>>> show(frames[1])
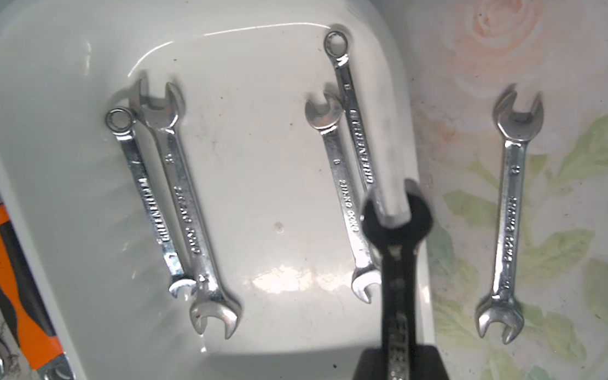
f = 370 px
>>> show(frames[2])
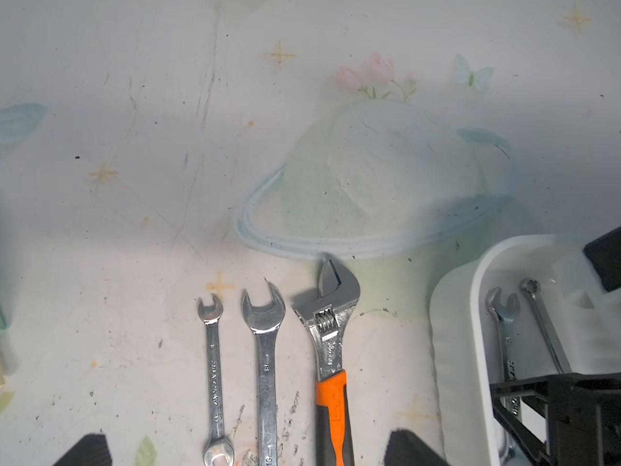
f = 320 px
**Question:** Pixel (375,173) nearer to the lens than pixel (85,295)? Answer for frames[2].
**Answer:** nope

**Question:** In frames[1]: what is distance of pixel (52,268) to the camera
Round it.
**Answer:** around 20 centimeters

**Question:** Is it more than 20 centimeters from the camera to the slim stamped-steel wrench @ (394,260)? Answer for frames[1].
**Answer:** nope

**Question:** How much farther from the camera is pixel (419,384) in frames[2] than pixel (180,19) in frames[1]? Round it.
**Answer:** 8 centimeters

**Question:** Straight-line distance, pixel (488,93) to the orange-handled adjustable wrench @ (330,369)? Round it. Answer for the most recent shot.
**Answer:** around 30 centimeters

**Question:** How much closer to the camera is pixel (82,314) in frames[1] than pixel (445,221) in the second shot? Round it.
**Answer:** 12 centimeters

